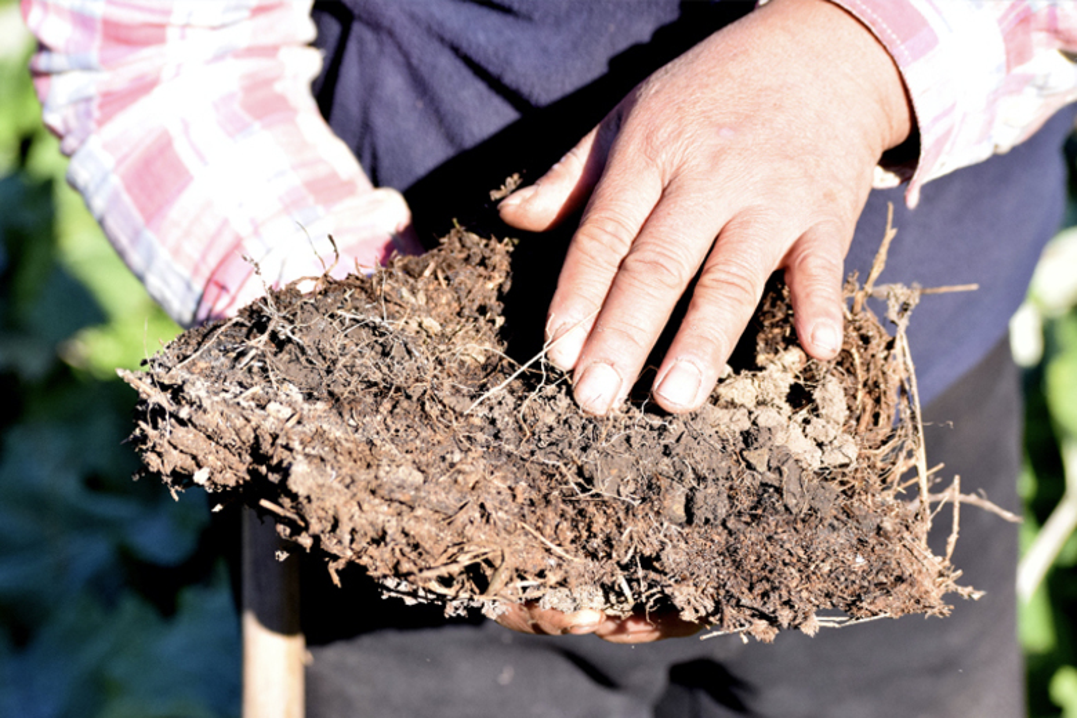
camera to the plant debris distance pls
34.2 cm

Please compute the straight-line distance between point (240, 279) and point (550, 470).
19.1 cm

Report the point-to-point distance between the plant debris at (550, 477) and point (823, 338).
10.7 cm

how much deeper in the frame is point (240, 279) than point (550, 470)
10.9 cm

